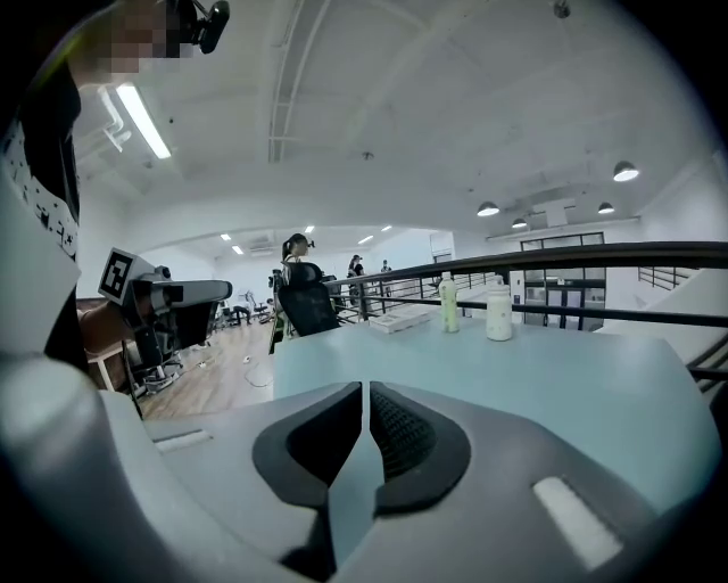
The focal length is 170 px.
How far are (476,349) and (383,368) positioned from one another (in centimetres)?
26.6

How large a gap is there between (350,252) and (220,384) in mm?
4727

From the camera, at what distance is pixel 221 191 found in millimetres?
2146

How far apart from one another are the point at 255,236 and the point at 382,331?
18.311ft

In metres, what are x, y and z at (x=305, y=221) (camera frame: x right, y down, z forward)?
(-1.074, -1.353, 2.939)

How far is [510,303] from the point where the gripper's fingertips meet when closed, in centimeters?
52.7

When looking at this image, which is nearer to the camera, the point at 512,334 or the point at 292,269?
the point at 512,334

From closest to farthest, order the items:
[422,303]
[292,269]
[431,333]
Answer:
[431,333]
[292,269]
[422,303]

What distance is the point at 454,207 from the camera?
4411 millimetres

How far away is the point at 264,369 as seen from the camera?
6.812 ft

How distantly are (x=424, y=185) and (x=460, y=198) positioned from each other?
1486 mm

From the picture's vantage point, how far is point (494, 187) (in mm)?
3650

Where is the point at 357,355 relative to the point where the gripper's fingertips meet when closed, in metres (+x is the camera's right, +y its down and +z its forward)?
(-0.012, 0.140, 0.420)

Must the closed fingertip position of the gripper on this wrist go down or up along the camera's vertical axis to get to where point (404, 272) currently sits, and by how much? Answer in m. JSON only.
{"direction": "up", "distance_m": 0.209}

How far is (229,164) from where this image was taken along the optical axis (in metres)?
2.072

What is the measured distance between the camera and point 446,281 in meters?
0.565

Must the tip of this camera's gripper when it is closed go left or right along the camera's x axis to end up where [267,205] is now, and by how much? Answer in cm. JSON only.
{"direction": "left", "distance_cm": 166.2}

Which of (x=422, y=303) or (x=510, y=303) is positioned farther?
(x=422, y=303)

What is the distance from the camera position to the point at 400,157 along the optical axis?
117.67 inches

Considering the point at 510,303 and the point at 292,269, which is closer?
the point at 510,303

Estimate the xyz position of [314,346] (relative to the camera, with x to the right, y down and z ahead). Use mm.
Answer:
(-195, 206, 654)

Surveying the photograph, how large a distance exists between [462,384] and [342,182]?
12.155ft

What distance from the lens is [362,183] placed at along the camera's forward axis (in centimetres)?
320.9

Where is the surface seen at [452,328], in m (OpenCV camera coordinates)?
(0.314, 0.120, 0.567)

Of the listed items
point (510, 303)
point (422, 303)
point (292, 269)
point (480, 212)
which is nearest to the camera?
point (510, 303)

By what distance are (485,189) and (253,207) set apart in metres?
5.697

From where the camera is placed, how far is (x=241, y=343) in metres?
3.303
